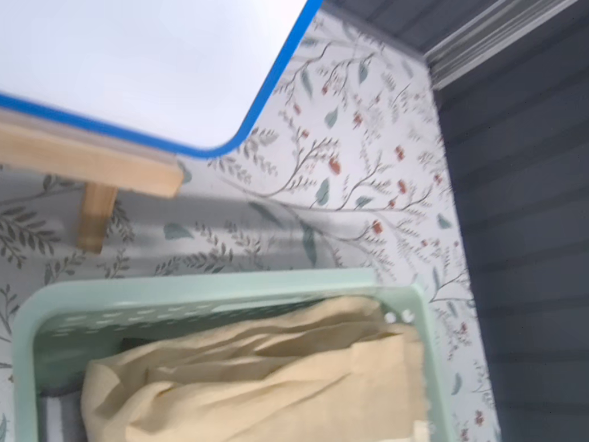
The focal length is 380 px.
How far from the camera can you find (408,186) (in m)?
0.465

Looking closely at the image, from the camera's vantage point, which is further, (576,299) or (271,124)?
(576,299)

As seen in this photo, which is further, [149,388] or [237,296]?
[237,296]

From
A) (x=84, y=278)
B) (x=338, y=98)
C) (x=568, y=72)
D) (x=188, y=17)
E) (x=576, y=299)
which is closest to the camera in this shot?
(x=188, y=17)

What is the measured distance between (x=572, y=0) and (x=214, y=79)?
0.524m

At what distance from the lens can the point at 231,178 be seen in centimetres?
30.3

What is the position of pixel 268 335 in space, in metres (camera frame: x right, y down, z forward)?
(-0.015, 0.060, 0.207)

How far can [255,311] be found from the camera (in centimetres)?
22.9

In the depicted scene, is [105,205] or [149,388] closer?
[149,388]

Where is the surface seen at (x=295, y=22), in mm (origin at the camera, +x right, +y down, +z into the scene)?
(-1, -70, 158)

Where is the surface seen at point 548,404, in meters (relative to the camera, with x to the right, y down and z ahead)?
(0.300, 0.208, 0.475)

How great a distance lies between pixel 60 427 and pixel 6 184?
14.1cm

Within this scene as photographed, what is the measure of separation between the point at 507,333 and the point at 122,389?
20.08 inches

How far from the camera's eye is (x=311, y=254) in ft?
1.100

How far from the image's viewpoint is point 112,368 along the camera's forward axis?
145 mm

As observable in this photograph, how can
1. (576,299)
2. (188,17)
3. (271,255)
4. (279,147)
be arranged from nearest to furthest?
(188,17)
(271,255)
(279,147)
(576,299)

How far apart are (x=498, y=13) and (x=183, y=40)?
52.9 centimetres

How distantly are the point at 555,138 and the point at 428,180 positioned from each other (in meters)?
0.152

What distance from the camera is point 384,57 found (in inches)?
20.00

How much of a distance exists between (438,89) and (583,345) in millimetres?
367

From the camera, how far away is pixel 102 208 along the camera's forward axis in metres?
0.194

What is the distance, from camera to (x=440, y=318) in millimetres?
436

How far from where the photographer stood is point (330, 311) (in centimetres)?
24.8
